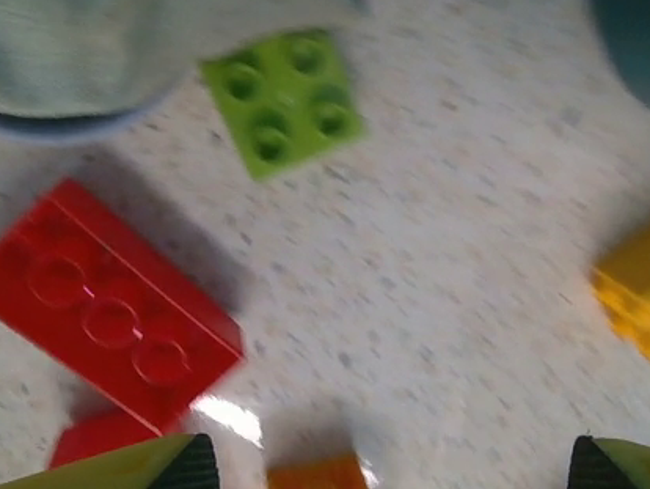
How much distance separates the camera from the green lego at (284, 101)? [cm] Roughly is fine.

15

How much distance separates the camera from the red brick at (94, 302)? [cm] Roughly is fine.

16

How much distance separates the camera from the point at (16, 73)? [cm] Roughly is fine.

14

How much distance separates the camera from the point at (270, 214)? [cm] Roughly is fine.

18

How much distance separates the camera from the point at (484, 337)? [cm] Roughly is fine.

20

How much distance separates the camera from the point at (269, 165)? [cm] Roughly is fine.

15

